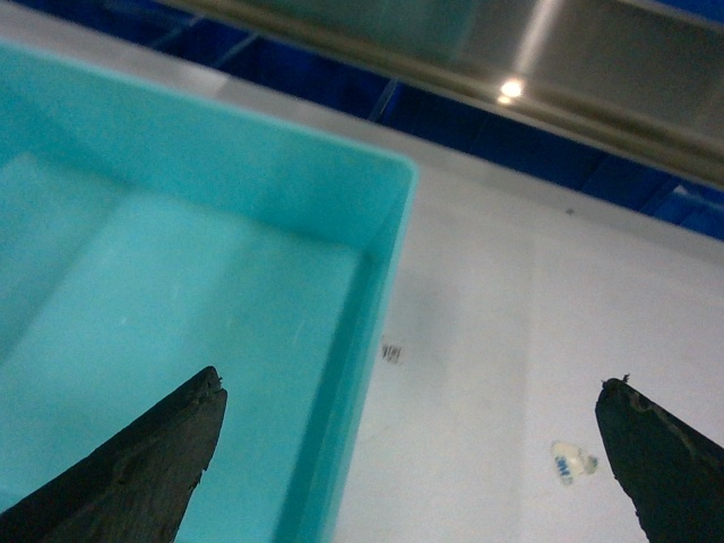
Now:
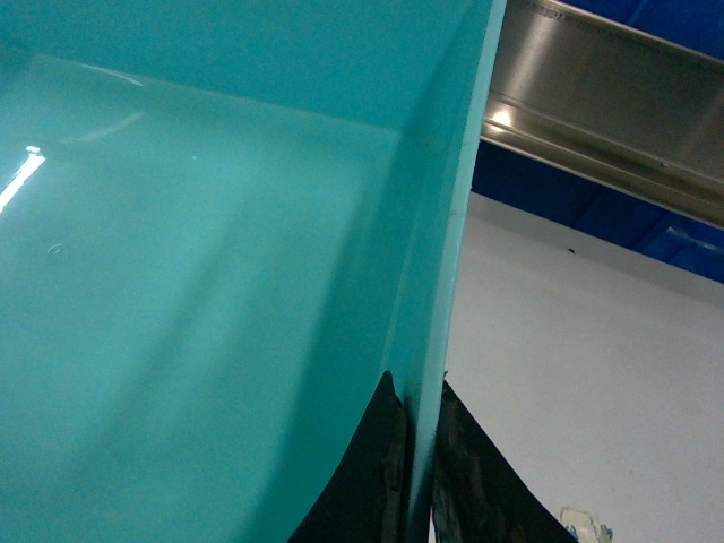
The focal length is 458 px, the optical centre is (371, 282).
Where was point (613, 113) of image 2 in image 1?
[617, 84]
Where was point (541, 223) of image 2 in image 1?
[549, 189]
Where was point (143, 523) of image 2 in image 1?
hidden
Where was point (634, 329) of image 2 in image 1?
[632, 289]
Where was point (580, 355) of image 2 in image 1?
[580, 311]
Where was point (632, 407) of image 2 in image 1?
[625, 358]
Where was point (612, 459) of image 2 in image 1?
hidden
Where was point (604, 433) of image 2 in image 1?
[597, 380]
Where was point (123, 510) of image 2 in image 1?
hidden
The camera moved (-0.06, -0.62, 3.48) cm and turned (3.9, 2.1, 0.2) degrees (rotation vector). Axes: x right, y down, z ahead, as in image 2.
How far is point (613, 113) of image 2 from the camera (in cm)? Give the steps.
Same point in image 1: (617, 84)
Lens distortion: small
Without the rotation = (617, 84) rotated by (-3.9, -2.1, -0.2) degrees = (589, 122)
Disparity in x = 589 - 613 = -24 px
Pixels from centre = 589 - 371 = 218 px
Depth = (focal length * move right - pixels from centre * move ahead) / disparity = (458 * (-0.06) - 218 * 3.48) / (-24) = (-27.48 - 758.64) / (-24) = -786.12 / (-24) = 32.8 cm
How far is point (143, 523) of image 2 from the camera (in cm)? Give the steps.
Same point in image 1: hidden, so can't triangulate
Depth by eye ~ 15.8 cm
